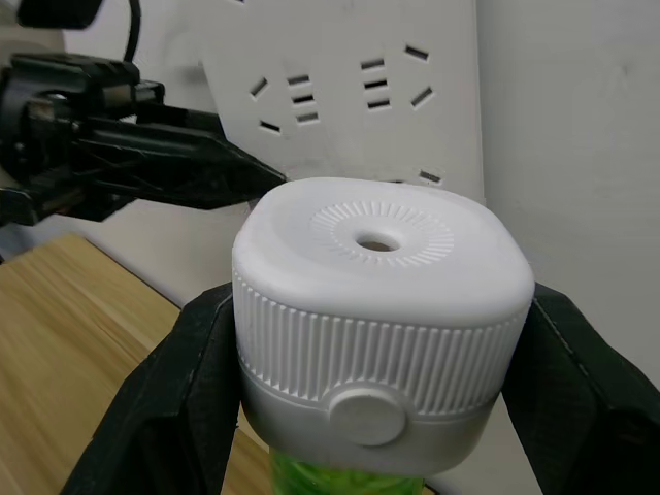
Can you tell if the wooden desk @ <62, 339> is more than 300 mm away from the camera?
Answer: yep
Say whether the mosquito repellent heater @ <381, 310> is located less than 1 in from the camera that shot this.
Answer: nope
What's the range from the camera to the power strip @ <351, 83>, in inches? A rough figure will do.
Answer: 5 in
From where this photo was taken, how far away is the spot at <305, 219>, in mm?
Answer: 86 mm
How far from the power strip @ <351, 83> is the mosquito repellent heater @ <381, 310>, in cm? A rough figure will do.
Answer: 9 cm
